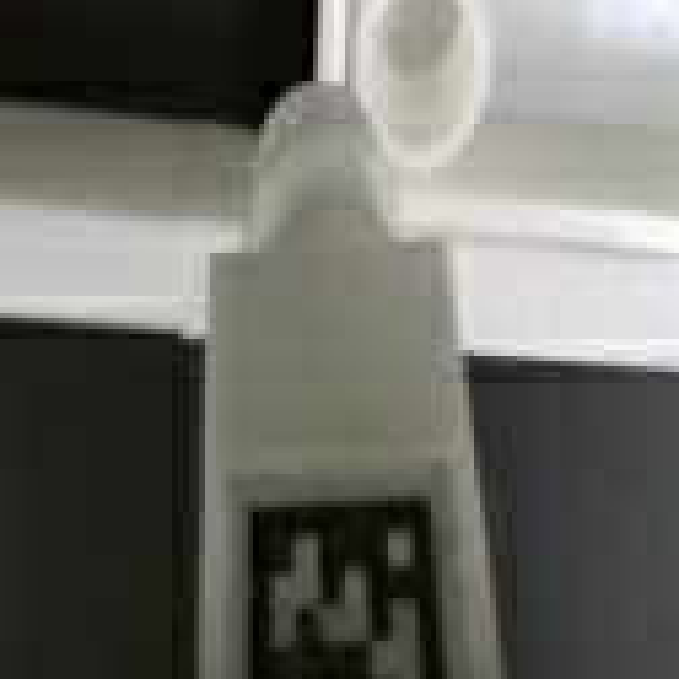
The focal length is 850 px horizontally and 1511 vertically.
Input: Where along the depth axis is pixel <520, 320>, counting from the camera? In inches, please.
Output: 9.2
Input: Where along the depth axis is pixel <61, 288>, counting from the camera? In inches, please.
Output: 9.1
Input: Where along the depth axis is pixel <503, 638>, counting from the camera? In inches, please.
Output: 12.4
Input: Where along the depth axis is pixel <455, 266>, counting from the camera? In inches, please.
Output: 9.1
